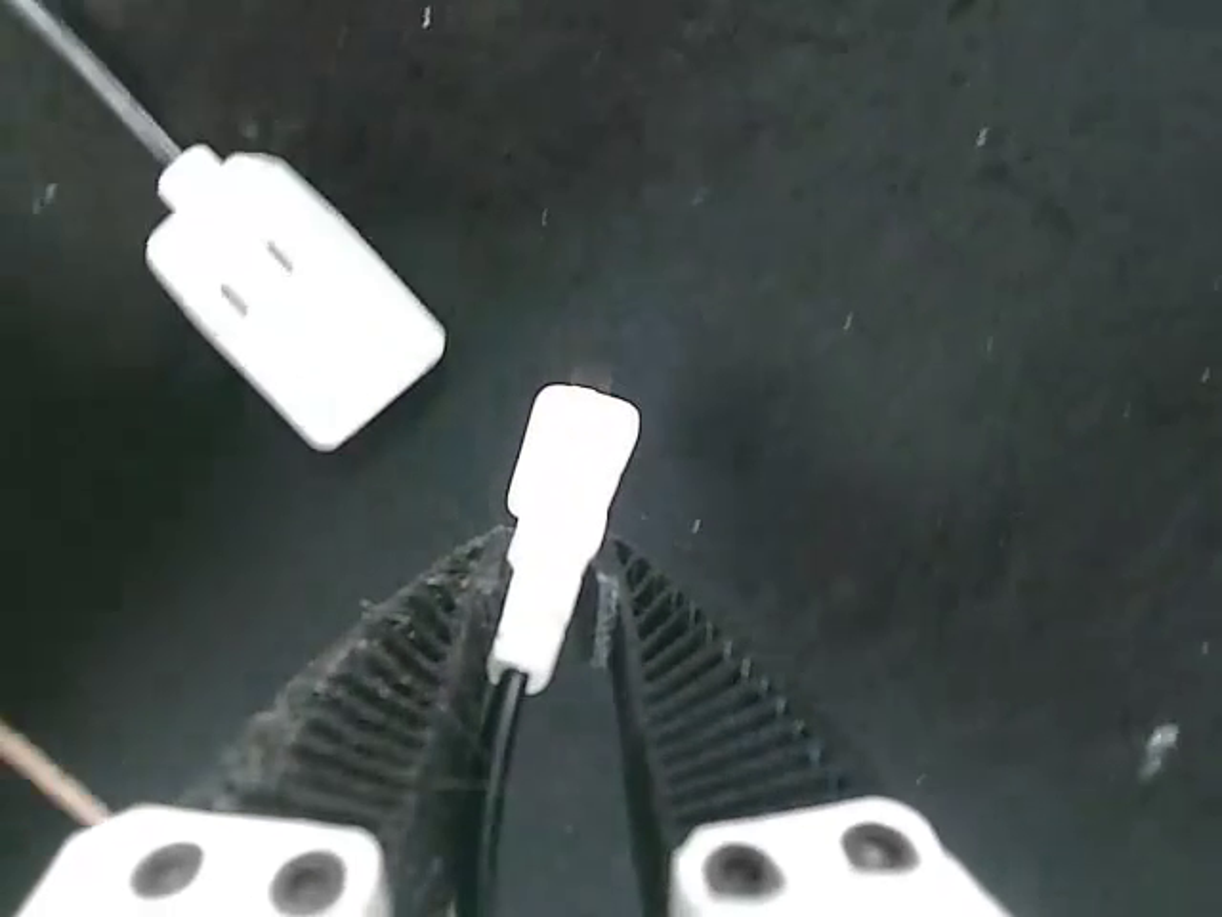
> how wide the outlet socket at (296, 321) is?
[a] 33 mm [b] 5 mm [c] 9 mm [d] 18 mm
[a]
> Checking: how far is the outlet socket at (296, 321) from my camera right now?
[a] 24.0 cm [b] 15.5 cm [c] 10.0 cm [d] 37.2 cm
[b]
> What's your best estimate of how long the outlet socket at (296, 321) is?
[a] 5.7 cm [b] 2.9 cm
[a]
